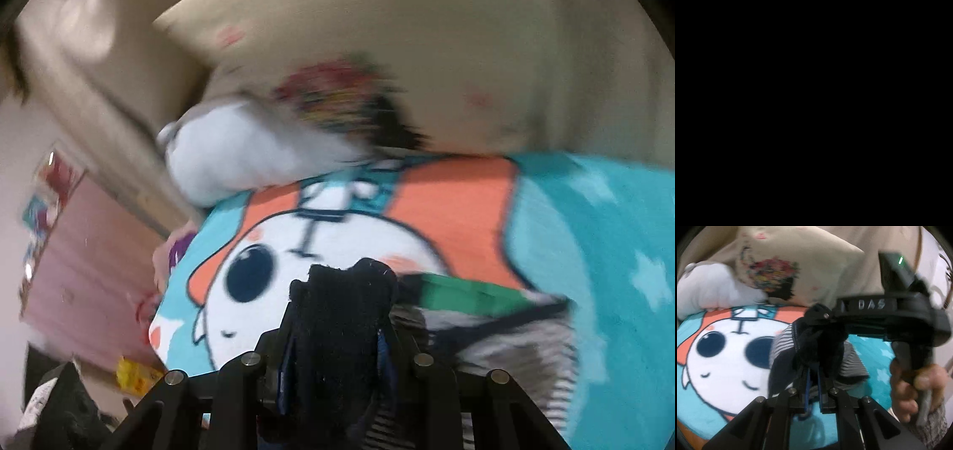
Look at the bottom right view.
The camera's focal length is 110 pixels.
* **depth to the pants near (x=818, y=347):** 12 centimeters
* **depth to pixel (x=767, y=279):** 23 centimeters
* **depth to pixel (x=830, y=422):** 13 centimeters
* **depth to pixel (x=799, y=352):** 12 centimeters
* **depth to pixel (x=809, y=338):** 13 centimeters
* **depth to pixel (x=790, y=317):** 30 centimeters
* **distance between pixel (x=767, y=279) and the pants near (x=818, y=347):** 24 centimeters
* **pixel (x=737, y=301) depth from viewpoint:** 25 centimeters
